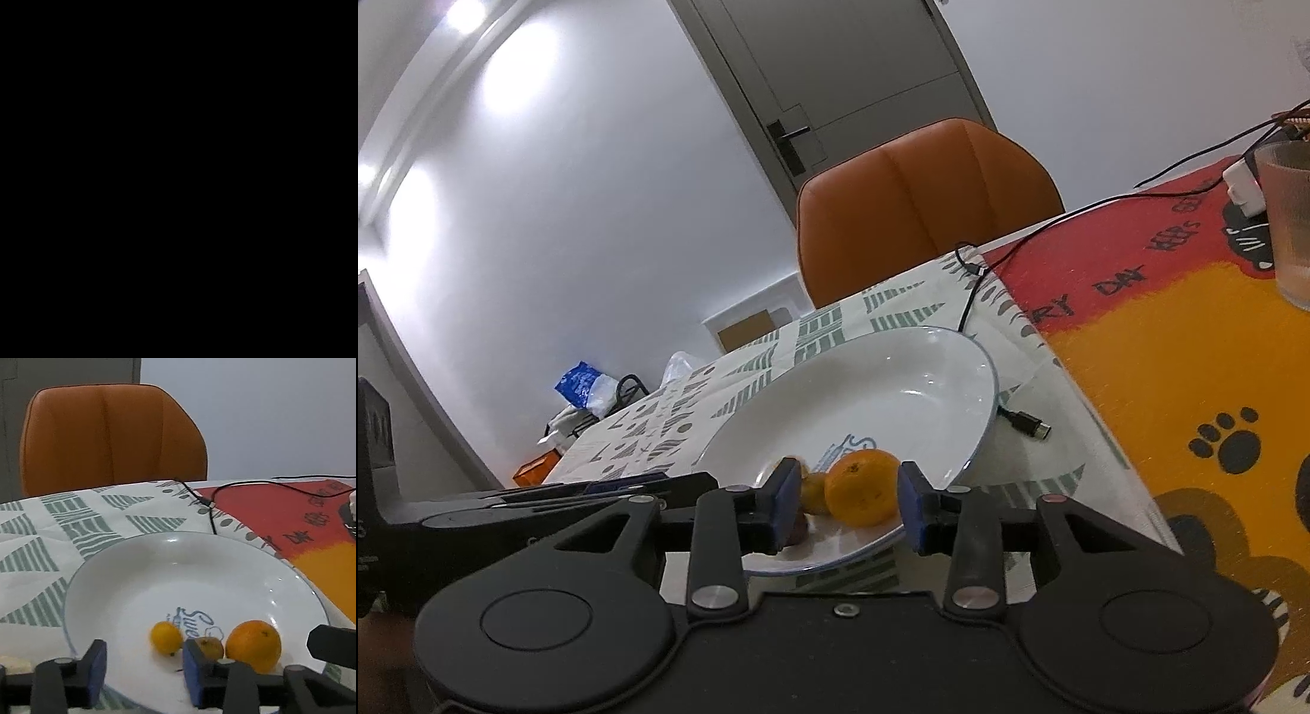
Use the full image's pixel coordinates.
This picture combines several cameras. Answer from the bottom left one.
checking depth order, the white plate near (236, 563) or the small yellow fruit near (165, 637) nearer the camera? Tell me briefly.
The small yellow fruit is nearer.

Find the distance between the small yellow fruit near (165, 637) and the orange chair near (113, 439). Tell me briefly.
I'd say 64.9 centimetres.

Hey, how wide's the small yellow fruit near (165, 637)? Tell me briefly.
Something like 2.5 centimetres.

How far from the camera would you say the orange chair near (113, 439) is? Tell me briefly.
The camera is 74.9 centimetres from the orange chair near (113, 439).

